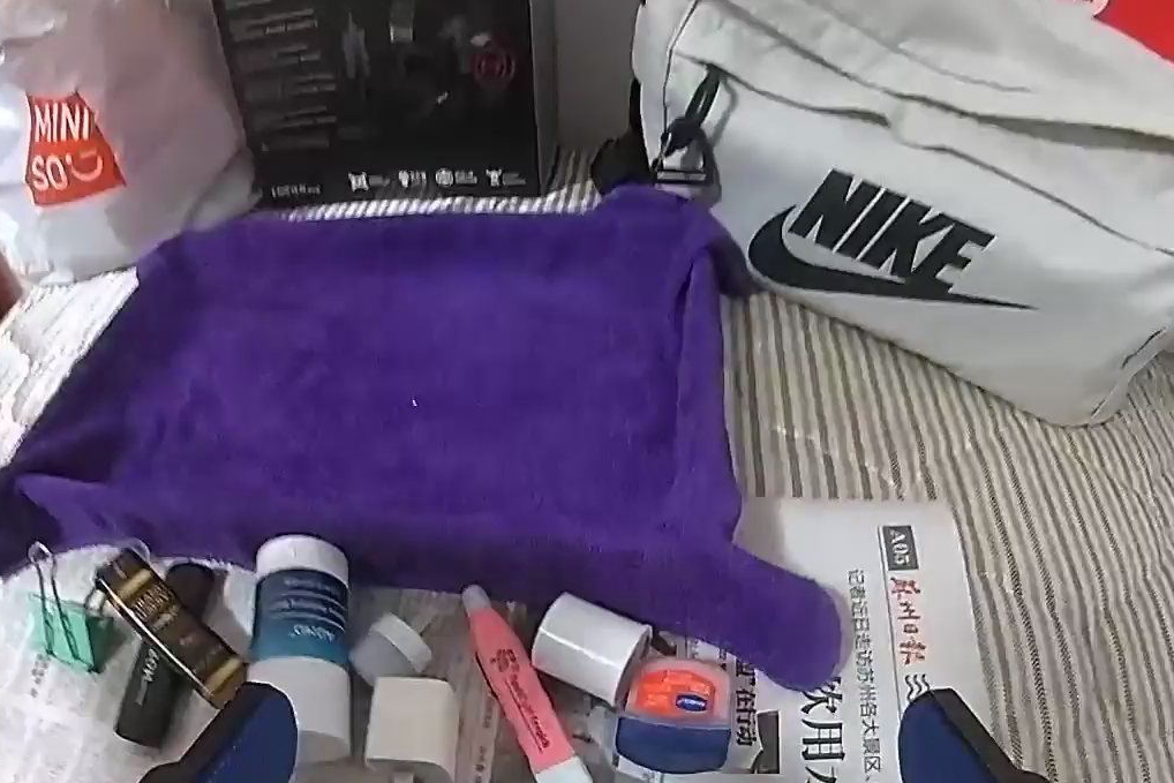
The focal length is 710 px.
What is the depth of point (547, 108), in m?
0.420
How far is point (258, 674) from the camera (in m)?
0.203
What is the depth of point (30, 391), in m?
0.346
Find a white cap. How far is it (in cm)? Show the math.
Location: (586, 648)
Opposite edges: (540, 625), (634, 667)
Apparent size = sqrt((634 - 540)**2 + (667 - 625)**2) = 103 px
True size ~ 3.3 cm
Depth = focal length * true size / apparent size = 710 * 3.3 / 103 = 22.7 cm
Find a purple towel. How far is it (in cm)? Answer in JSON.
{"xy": [458, 398], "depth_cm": 31.7}
